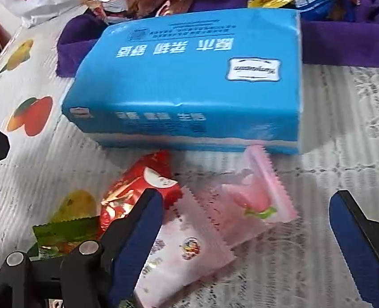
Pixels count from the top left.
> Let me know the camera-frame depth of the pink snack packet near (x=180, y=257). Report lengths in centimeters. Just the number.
12.7
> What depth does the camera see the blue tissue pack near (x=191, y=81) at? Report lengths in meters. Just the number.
0.142
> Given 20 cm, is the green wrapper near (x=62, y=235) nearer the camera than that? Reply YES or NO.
YES
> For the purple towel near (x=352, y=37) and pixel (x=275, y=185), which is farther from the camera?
purple towel near (x=352, y=37)
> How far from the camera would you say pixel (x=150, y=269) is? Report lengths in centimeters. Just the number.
13.1
